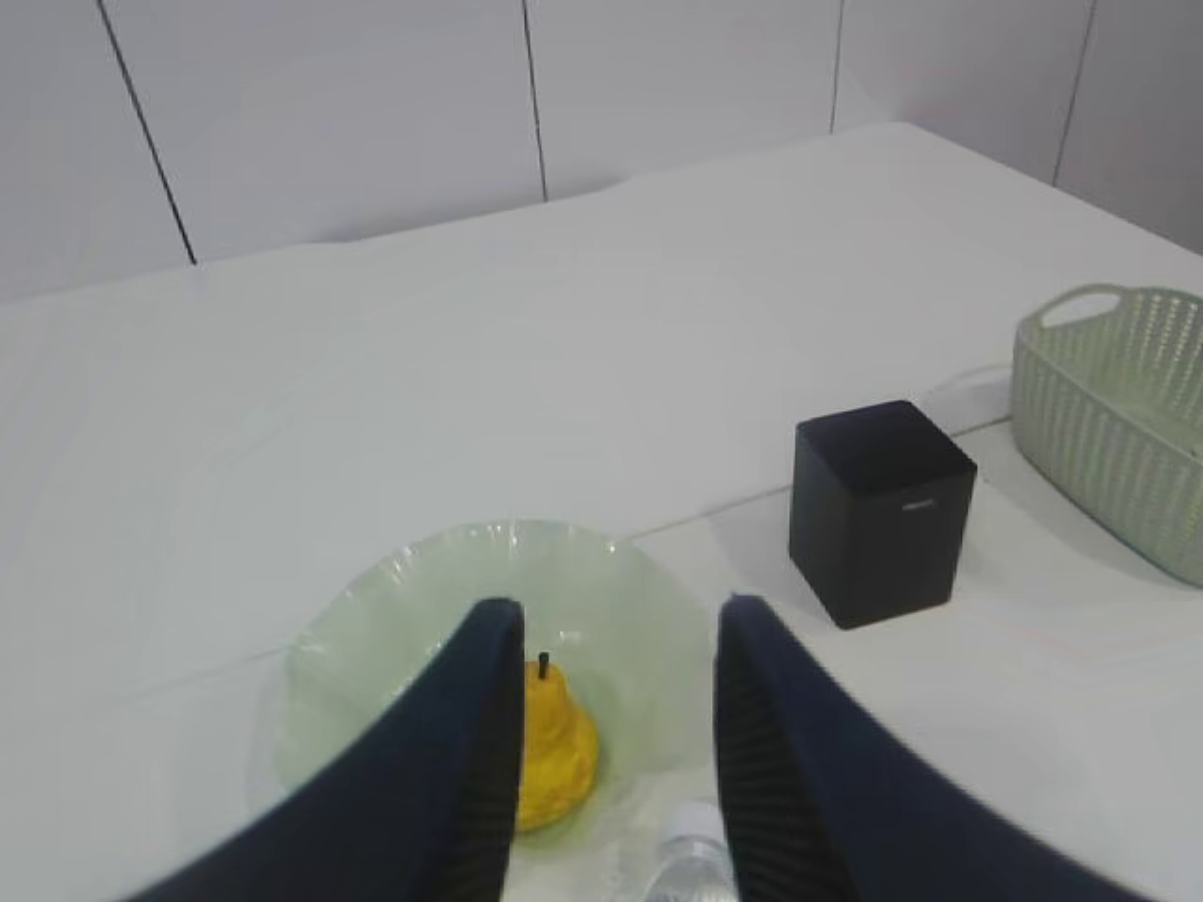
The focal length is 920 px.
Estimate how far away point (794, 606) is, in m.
0.560
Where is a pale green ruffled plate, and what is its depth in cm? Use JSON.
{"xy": [628, 637], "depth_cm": 51.9}
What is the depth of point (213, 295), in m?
0.936
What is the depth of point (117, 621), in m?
0.586
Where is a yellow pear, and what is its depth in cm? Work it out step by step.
Location: (561, 733)
Edges: (555, 820), (563, 673)
Size in the image = sqrt((563 - 555)^2 + (820 - 673)^2) = 147 px
Real size: about 7.0 cm
Depth = focal length * real size / size in the image = 920 * 7.0 / 147 = 43.8 cm
